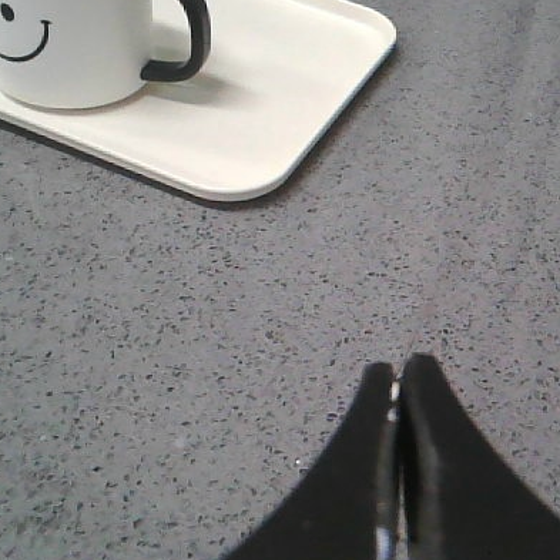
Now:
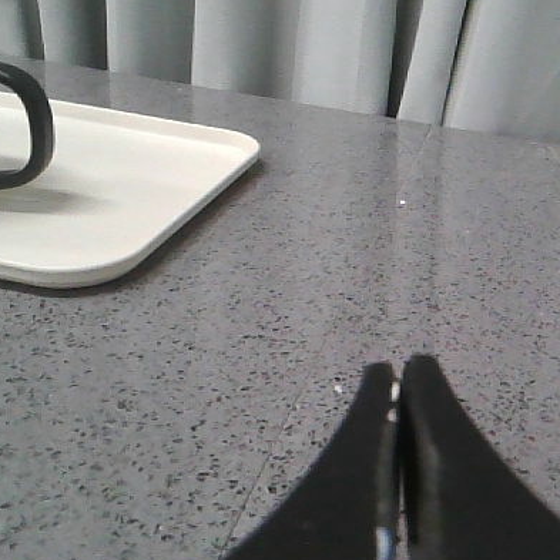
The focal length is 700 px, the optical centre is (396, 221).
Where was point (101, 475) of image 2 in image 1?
[255, 404]
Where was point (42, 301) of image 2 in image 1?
[203, 212]
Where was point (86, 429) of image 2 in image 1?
[242, 357]
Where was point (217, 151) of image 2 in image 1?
[356, 34]
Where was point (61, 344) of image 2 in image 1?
[221, 263]
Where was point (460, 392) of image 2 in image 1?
[551, 361]
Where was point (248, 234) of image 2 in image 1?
[378, 146]
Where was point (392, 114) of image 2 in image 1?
out of view
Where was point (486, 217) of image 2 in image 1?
out of view
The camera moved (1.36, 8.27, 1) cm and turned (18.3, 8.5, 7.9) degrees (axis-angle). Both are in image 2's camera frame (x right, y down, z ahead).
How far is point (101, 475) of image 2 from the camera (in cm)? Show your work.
In image 1: (255, 404)
Lens distortion: small
Corrected for the turn = (255, 404) rotated by (-18.3, -8.5, -7.9) degrees = (160, 721)
Parallax in y = 721 - 475 = 246 px
Pixels from centre = 721 - 221 = 500 px
Depth = (focal length × move down - pixels from centre × move ahead) / parallax = (700 × 8.27 - 500 × 1) / 246 = (5789 - 500) / 246 = 5289 / 246 = 21.5 cm
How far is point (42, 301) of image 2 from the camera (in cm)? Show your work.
In image 1: (203, 212)
Lens distortion: small
Corrected for the turn = (203, 212) rotated by (-18.3, -8.5, -7.9) degrees = (87, 487)
Parallax in y = 487 - 301 = 186 px
Pixels from centre = 487 - 221 = 266 px
Depth = (focal length × move down - pixels from centre × move ahead) / parallax = (700 × 8.27 - 266 × 1) / 186 = (5789 - 266) / 186 = 5523 / 186 = 29.7 cm
